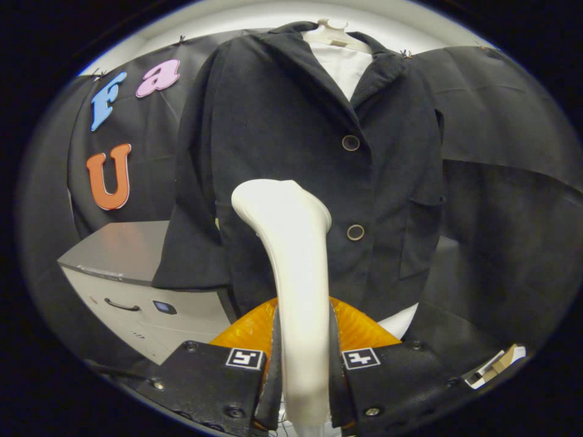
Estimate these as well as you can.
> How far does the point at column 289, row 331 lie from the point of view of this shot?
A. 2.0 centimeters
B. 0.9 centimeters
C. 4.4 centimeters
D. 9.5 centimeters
D
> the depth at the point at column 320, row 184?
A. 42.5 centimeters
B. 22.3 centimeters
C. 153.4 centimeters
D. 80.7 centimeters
B
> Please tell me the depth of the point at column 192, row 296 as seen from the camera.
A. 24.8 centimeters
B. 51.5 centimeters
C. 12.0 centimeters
A
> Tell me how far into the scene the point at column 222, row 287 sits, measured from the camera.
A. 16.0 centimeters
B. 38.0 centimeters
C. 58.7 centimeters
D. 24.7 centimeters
D
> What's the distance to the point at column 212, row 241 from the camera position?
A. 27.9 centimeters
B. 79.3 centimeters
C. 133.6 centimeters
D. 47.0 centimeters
A
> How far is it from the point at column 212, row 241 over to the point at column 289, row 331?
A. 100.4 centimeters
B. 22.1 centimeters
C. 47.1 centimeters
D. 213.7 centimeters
B
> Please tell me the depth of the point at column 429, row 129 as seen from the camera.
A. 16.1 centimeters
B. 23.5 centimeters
B
